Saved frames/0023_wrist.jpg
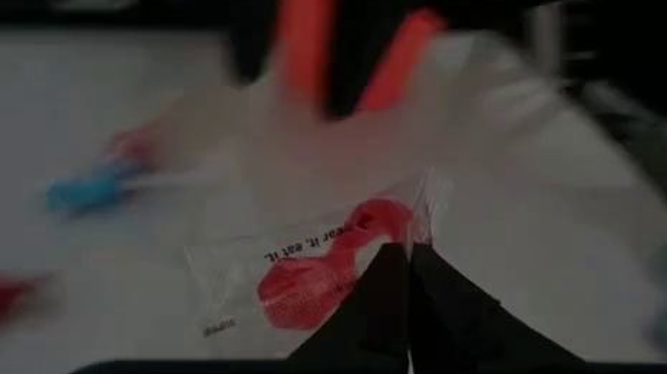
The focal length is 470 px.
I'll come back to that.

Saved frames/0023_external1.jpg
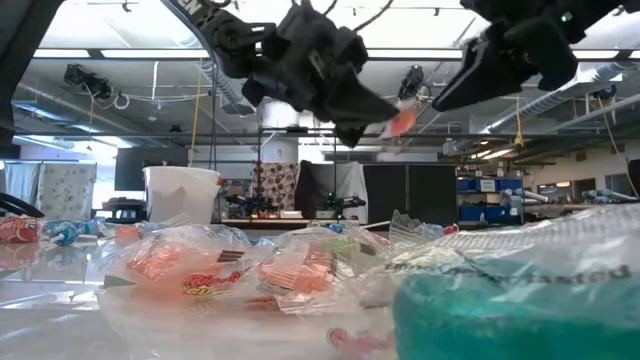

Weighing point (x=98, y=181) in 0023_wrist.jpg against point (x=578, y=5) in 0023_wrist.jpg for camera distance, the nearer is point (x=98, y=181) in 0023_wrist.jpg.
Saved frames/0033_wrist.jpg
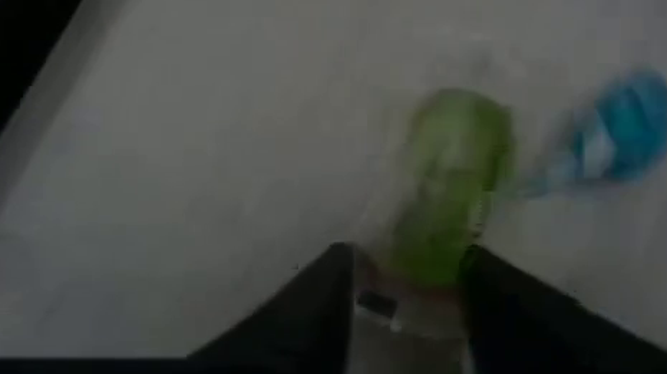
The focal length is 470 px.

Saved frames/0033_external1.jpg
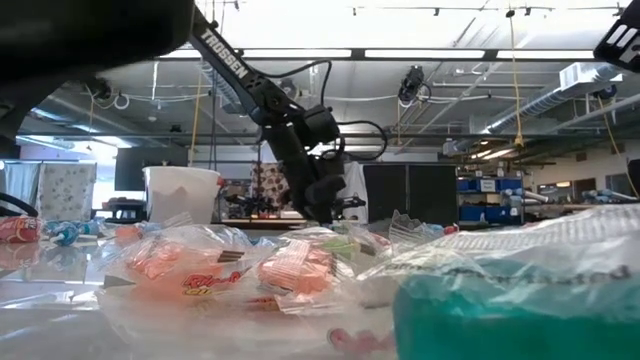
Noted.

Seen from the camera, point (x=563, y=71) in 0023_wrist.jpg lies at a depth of 494 mm.
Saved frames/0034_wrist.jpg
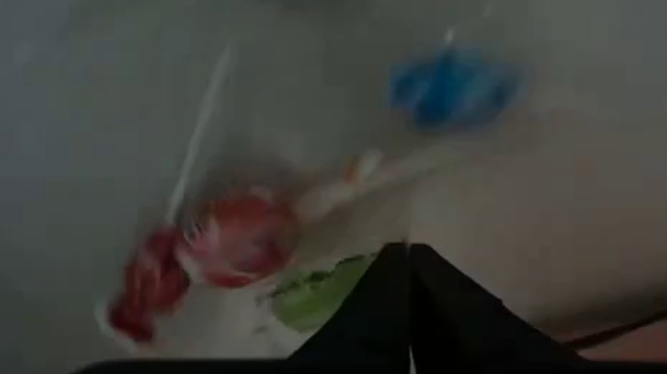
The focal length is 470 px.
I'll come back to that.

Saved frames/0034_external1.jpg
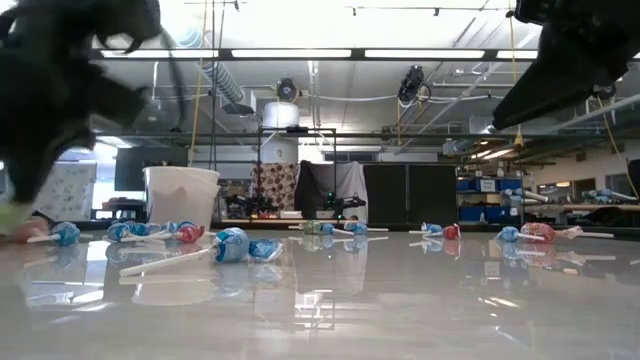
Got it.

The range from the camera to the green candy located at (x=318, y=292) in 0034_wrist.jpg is 162 mm.
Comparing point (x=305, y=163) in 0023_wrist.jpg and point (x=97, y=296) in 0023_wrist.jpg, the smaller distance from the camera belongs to point (x=97, y=296) in 0023_wrist.jpg.
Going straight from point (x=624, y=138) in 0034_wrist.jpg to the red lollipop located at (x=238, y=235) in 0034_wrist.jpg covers 125 mm.
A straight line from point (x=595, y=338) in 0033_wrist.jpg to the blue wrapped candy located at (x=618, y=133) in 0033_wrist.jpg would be 60 mm long.
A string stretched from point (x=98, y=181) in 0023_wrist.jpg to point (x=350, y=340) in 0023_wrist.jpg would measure 248 mm.
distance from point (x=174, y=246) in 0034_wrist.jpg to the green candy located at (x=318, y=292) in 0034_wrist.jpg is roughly 50 mm
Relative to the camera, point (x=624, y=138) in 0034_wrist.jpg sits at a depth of 136 mm.
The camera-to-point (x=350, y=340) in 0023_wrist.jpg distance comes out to 63 mm.
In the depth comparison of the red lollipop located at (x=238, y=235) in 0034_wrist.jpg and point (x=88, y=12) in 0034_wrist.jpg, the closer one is point (x=88, y=12) in 0034_wrist.jpg.
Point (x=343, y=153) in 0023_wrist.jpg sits 343 mm from the camera.
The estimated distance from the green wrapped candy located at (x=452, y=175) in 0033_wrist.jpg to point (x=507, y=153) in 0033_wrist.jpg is 15 mm.
